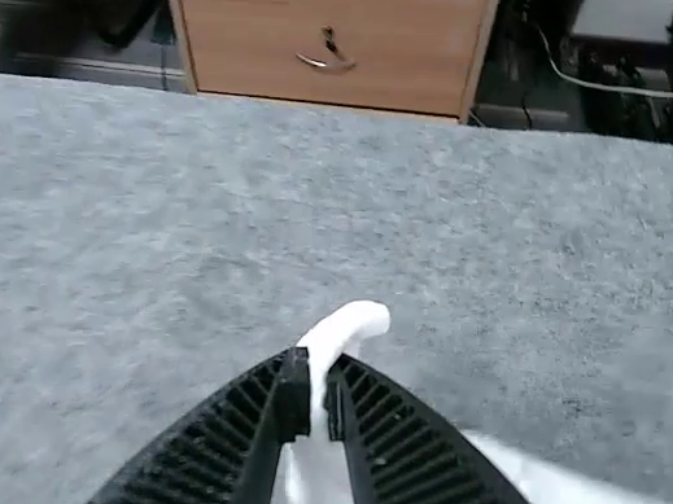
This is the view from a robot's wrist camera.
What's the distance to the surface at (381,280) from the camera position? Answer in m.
0.235 meters.
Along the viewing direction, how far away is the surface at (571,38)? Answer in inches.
44.5 inches.
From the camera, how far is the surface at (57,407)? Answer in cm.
20.3 centimeters.
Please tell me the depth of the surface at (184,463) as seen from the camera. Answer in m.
0.093 meters.
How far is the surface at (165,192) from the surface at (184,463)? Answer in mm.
192 millimeters.
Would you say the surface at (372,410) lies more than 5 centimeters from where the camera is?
Yep.
